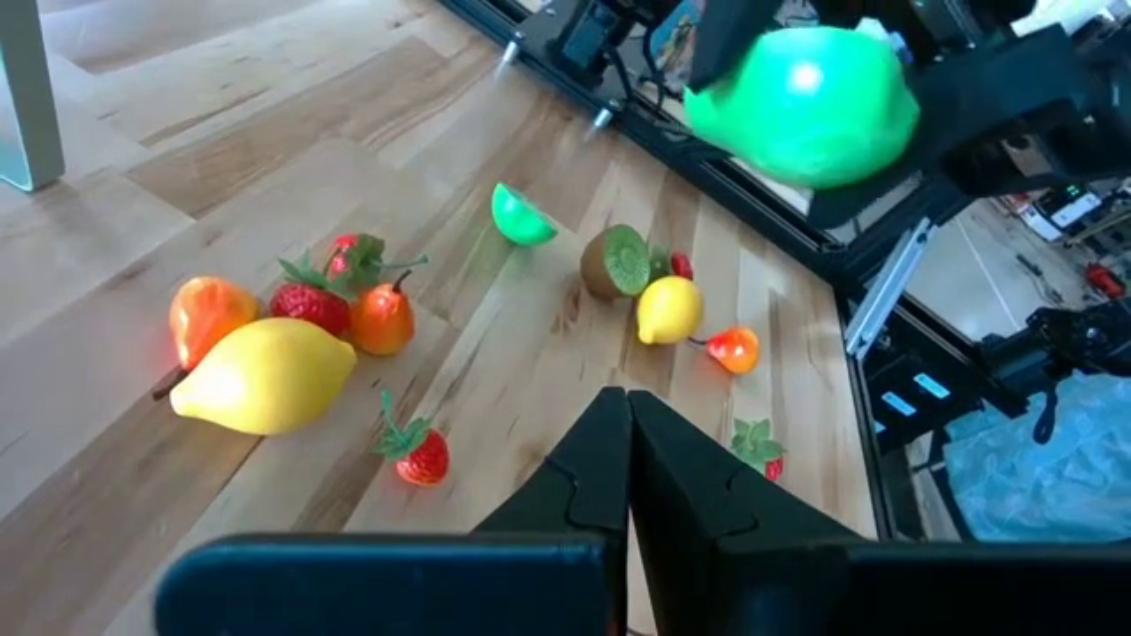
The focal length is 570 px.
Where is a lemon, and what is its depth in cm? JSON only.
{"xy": [265, 382], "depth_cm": 20.0}
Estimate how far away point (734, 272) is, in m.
0.518
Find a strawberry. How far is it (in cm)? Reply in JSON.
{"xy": [414, 447], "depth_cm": 23.5}
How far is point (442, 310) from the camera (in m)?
0.310
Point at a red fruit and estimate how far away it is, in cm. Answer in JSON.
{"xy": [681, 264], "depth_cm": 41.4}
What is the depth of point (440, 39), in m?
0.495
